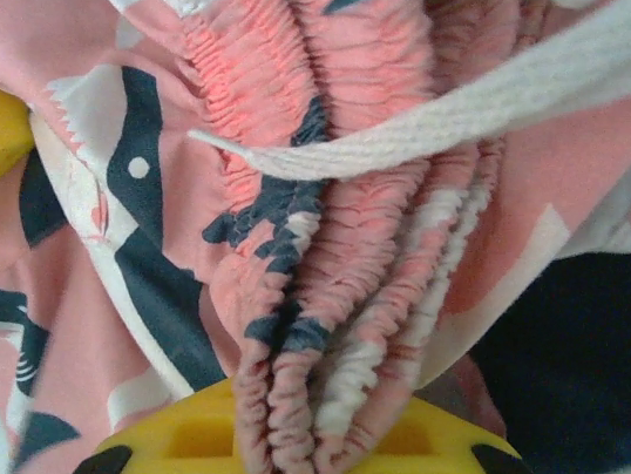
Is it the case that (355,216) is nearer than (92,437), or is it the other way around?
(355,216)

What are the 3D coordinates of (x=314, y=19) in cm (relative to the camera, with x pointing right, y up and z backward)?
(0.0, 3.4, -7.1)

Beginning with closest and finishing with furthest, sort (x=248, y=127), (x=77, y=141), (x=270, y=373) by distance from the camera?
(x=270, y=373) → (x=248, y=127) → (x=77, y=141)

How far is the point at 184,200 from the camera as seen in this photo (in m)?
0.100

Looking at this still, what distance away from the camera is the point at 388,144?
0.216 feet

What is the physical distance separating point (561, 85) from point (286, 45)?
0.134 ft

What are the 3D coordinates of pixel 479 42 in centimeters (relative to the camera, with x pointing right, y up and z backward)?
(2.6, 3.1, -7.3)

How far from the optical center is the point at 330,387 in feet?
0.200

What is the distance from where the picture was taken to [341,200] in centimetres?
7.2

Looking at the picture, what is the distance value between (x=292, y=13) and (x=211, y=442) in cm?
7.0

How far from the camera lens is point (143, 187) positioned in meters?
0.101

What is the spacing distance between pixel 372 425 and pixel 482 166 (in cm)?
4.4

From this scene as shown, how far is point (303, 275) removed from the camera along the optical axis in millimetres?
69

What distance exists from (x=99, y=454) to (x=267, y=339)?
1.10 inches

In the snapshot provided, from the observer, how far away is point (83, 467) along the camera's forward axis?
0.058 metres

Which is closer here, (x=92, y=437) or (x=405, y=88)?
(x=405, y=88)

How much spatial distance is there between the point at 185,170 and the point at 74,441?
0.289ft

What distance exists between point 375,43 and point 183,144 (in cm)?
4.9

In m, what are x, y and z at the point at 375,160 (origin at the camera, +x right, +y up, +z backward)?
(0.009, 0.011, -0.067)

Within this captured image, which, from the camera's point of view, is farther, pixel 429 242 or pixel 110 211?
pixel 110 211

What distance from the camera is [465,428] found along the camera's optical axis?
0.068 meters

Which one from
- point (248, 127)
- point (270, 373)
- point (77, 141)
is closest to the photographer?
point (270, 373)

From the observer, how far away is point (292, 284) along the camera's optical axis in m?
0.068
